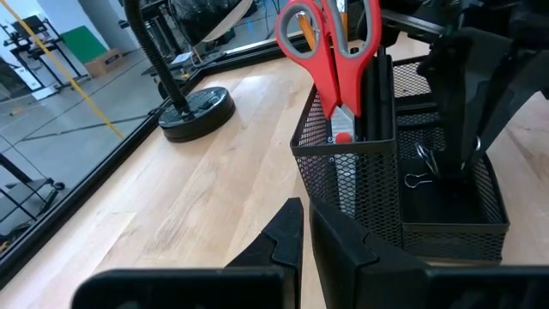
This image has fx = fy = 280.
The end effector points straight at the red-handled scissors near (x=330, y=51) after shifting 2.6 centimeters right and 5.8 centimeters up.
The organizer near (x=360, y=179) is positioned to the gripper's right.
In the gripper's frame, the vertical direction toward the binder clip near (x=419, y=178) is down.
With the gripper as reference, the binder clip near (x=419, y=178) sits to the right.
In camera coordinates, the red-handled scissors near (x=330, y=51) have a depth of 18.8 centimeters.
